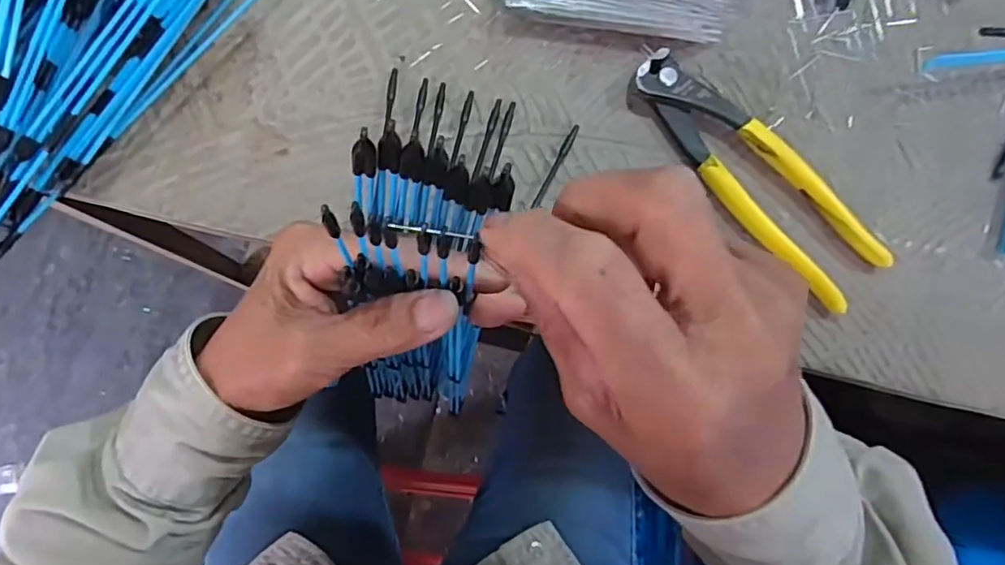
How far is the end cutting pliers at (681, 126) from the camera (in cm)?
33.1
